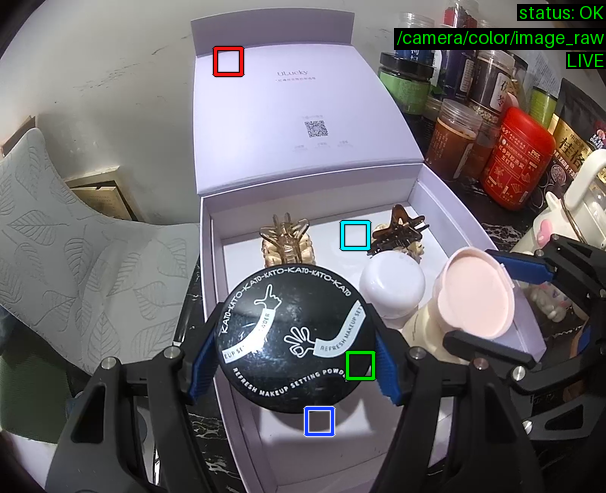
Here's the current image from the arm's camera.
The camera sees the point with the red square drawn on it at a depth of two hundred eleven millimetres.
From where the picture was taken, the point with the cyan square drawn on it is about two hundred twenty-one millimetres away.
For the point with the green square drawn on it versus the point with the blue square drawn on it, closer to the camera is the point with the green square drawn on it.
